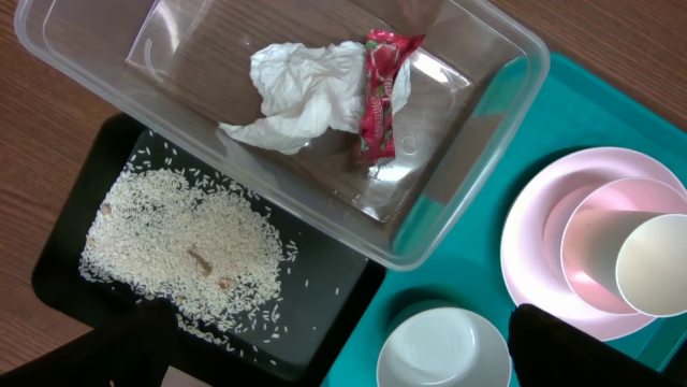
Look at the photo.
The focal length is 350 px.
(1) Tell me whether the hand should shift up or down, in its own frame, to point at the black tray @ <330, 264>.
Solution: Shift down.
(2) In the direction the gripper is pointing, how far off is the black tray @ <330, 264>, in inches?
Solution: The black tray @ <330, 264> is 8.1 inches ahead.
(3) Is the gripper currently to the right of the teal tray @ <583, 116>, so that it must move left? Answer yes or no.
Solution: no
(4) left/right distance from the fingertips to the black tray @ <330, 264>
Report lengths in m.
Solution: Close to 0.015 meters to the left.
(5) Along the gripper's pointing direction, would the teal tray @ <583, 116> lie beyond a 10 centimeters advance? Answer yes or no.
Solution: yes
